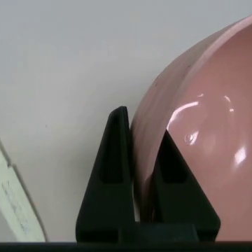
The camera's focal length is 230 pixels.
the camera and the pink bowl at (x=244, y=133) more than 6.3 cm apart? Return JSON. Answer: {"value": true}
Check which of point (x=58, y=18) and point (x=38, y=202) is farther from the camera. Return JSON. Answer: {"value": "point (x=58, y=18)"}
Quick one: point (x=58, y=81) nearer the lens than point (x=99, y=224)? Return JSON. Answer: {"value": false}
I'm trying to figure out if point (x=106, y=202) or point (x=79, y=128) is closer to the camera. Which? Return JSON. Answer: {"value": "point (x=106, y=202)"}
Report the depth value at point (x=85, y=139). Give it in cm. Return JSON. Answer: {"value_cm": 27.3}
